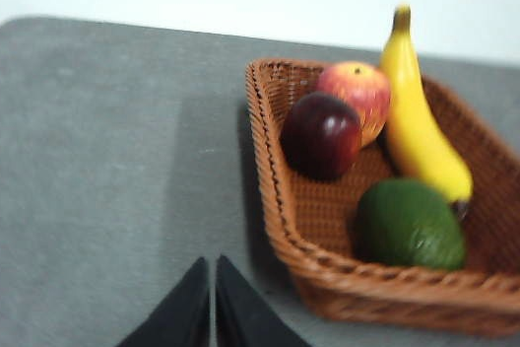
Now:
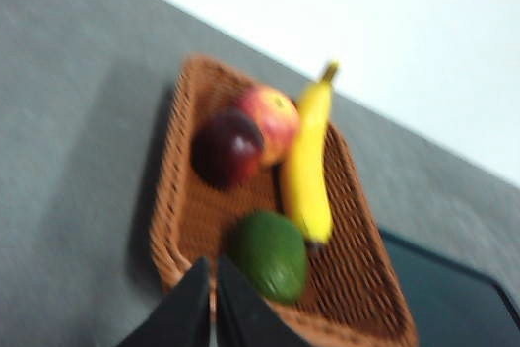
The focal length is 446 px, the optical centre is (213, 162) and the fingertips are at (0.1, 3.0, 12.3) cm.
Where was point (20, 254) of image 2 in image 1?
[147, 294]
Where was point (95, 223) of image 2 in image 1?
[210, 247]
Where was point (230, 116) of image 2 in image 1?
[312, 100]
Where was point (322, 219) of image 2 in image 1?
[460, 174]
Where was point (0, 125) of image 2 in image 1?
[96, 183]
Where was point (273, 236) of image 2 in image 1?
[406, 201]
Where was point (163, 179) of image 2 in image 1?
[262, 177]
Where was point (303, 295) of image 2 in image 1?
[467, 257]
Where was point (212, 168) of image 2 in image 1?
[310, 159]
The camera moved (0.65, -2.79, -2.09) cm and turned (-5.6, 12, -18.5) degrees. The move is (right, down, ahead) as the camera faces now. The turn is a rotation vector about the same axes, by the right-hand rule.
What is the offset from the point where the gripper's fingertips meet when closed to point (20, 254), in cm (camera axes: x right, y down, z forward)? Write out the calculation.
In image 1: (147, 294)
Lens distortion: small
Corrected for the turn = (147, 294) rotated by (5.6, -12, 18.5) degrees = (17, 211)
Shift in y = 211 - 254 = -43 px
Pixels from centre = 211 - 162 = 49 px
Depth = (focal length * move down - pixels from centre * move ahead) / shift = (446 * (-2.79) - 49 * (-2.09)) / (-43) = (-1244.34 - (-102.41)) / (-43) = -1141.93 / (-43) = 26.6 cm
Right of the camera = (x - centre x) * depth / focal length = (20 - 213) * 26.6 / 446 = -11.5 cm
Down from the camera = (y - centre y) * depth / focal length = (254 - 162) * 26.6 / 446 = 5.5 cm
From the fingertips = (right, down, depth) - fingertips = (-11.5, 5.5, 26.6) - (0.1, 3.0, 12.3) = (-11.6, 2.5, 14.3) cm
Between the fingers? no
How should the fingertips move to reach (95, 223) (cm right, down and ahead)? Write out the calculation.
In image 1: (210, 247)
Lens distortion: small
Corrected for the turn = (210, 247) rotated by (5.6, -12, 18.5) degrees = (97, 184)
Shift in y = 184 - 223 = -39 px
Pixels from centre = 184 - 162 = 22 px
Depth = (focal length * move down - pixels from centre * move ahead) / shift = (446 * (-2.79) - 22 * (-2.09)) / (-39) = (-1244.34 - (-45.98)) / (-39) = -1198.36 / (-39) = 30.7 cm
Right of the camera = (x - centre x) * depth / focal length = (95 - 213) * 30.7 / 446 = -8.1 cm
Down from the camera = (y - centre y) * depth / focal length = (223 - 162) * 30.7 / 446 = 4.2 cm
From the fingertips = (right, down, depth) - fingertips = (-8.1, 4.2, 30.7) - (0.1, 3.0, 12.3) = (-8.2, 1.2, 18.4) cm
Between the fingers? no
